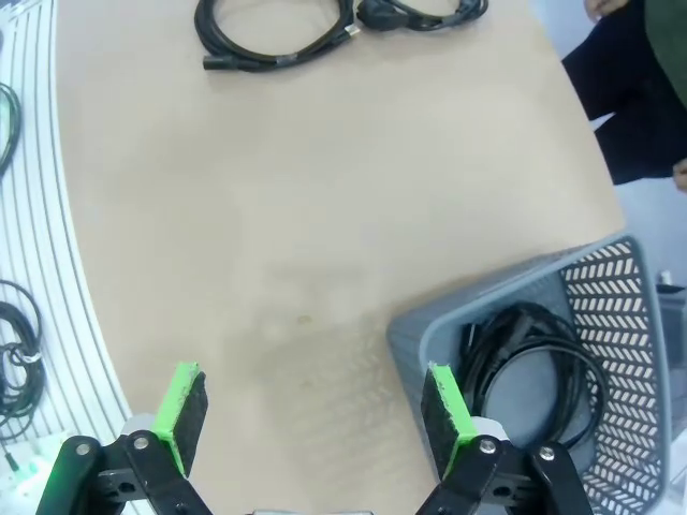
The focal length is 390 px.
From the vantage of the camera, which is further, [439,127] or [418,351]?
[439,127]

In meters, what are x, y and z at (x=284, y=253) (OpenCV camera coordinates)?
(-0.052, -0.012, 0.345)

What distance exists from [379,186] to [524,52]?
0.879 ft

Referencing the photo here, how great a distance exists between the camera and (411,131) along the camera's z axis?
1.205 ft

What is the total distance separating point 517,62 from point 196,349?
469 mm

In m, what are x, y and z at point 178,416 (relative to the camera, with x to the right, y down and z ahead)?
(-0.049, 0.044, 0.103)

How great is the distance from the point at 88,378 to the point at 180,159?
34.4cm

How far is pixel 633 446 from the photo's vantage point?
1.002 ft

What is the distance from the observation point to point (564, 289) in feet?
1.229

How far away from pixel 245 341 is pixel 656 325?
36.8 cm

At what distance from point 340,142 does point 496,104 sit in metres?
0.183

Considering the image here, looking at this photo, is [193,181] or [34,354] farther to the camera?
[34,354]

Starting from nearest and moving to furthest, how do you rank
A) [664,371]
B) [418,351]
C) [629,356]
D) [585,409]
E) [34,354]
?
[418,351], [664,371], [629,356], [585,409], [34,354]

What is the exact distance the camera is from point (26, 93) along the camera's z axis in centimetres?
45.0

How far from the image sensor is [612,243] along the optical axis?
0.257 m

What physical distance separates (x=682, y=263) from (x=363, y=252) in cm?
198.4

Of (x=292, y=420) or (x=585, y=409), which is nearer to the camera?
(x=292, y=420)

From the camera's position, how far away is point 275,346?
34.0 centimetres

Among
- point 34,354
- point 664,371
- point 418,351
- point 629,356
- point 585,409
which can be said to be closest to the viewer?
point 418,351

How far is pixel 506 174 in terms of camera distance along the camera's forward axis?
14.90 inches

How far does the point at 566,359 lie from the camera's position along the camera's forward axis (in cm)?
36.2

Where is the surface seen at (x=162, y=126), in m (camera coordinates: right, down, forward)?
(-0.176, -0.137, 0.336)

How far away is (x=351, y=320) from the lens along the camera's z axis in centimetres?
35.0
